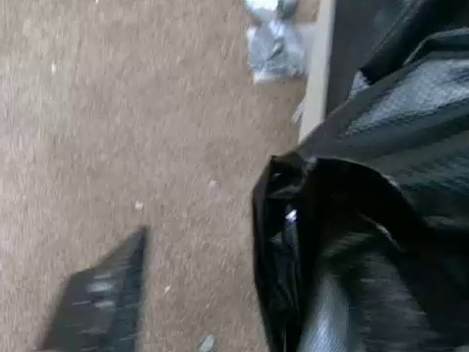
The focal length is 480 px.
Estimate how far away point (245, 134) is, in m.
0.46
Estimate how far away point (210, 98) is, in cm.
47.7
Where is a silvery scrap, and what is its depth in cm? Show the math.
Location: (271, 29)
Edge pixels: (246, 31), (295, 26)
Apparent size = sqrt((295 - 246)^2 + (31 - 26)^2) = 49 px
Actual size: about 5.2 cm
Distance from the camera = focal length * actual size / apparent size = 480 * 5.2 / 49 = 50.9 cm
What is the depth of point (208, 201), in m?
0.44
